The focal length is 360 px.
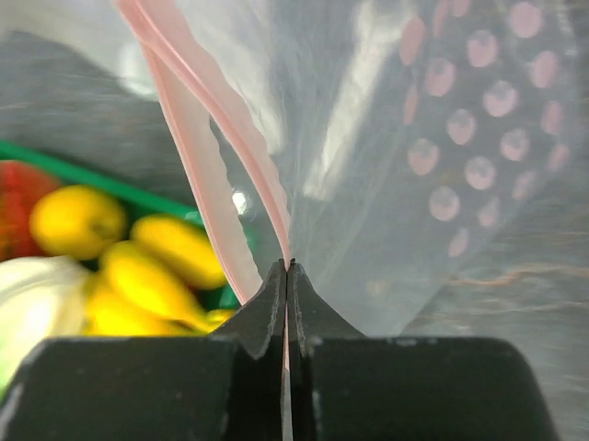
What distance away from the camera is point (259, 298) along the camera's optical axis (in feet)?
0.342

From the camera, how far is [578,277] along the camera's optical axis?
0.332m

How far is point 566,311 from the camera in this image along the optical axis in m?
0.333

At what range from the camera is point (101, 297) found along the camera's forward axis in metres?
0.311

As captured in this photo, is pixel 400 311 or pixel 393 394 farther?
pixel 400 311

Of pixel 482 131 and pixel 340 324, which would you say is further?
pixel 482 131

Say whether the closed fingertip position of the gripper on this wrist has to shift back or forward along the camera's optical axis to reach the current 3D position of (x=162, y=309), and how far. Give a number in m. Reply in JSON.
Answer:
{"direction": "forward", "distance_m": 0.140}

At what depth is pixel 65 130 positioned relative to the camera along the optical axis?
0.430 m

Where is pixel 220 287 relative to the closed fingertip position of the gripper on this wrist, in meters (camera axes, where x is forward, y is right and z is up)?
(0.191, -0.067, -0.042)

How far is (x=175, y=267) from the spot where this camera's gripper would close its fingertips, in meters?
0.210

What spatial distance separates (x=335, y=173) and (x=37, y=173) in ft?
1.015

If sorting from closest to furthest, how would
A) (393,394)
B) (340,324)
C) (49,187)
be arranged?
(393,394) → (340,324) → (49,187)

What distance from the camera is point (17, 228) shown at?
363 mm

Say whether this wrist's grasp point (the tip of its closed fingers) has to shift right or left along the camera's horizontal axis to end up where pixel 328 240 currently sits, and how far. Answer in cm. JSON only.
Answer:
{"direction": "right", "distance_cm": 3.8}

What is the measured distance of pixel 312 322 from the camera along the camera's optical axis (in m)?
0.087

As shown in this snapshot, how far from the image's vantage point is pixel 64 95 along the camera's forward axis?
431 millimetres

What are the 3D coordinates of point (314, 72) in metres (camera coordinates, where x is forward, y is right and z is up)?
(0.379, 0.023, 0.158)

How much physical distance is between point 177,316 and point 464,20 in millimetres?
388

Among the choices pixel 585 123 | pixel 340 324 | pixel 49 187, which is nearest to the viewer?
pixel 340 324

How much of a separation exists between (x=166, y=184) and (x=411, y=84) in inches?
11.17

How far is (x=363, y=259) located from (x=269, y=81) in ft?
0.704

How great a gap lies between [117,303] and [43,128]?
0.276 m

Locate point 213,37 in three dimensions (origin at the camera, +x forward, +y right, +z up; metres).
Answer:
(0.370, -0.082, 0.191)

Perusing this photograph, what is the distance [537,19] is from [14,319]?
0.531 meters

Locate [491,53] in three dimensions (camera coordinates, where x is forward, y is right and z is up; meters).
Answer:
(0.349, 0.195, 0.164)

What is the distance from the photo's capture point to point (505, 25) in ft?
1.138
